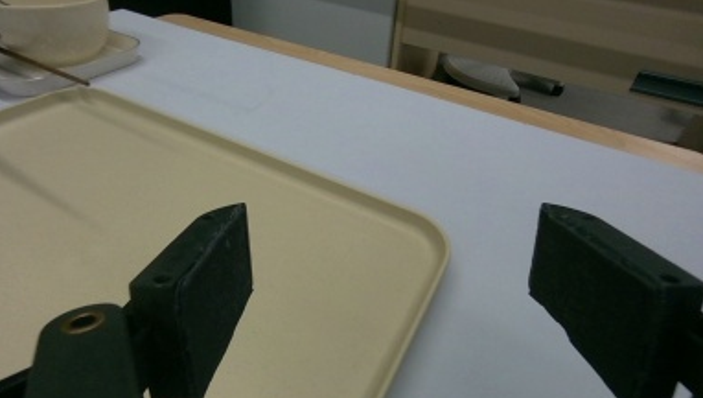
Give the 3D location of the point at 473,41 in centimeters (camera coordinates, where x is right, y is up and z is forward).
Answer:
(42.3, 54.3, 137.5)

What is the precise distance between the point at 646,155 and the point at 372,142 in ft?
0.978

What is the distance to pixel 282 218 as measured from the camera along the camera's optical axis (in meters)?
0.272

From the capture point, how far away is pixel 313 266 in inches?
9.50

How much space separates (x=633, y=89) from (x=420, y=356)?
1391 millimetres

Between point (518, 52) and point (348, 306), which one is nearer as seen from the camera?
point (348, 306)

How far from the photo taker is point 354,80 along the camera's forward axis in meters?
0.463

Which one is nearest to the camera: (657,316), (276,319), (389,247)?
(657,316)

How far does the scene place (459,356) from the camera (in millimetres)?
203

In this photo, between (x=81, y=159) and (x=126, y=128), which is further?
(x=126, y=128)

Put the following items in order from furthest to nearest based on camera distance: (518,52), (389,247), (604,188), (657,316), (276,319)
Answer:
1. (518,52)
2. (604,188)
3. (389,247)
4. (276,319)
5. (657,316)

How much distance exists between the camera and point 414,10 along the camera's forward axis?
1.409 meters

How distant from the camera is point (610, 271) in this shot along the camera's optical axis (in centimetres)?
7.4

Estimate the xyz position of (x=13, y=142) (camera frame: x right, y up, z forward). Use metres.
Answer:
(-0.268, 0.044, 0.318)

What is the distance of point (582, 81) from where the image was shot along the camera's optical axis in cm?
128.5

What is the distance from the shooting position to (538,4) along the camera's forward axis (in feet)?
4.011

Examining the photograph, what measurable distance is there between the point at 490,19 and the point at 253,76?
3.681ft

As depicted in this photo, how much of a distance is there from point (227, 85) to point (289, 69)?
8.3cm

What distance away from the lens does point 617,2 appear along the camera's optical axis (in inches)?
44.29

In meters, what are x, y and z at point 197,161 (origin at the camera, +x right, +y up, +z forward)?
(-0.121, 0.030, 0.317)

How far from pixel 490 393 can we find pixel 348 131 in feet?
0.824

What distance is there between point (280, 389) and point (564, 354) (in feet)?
0.480

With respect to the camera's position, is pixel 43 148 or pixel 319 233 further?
pixel 43 148
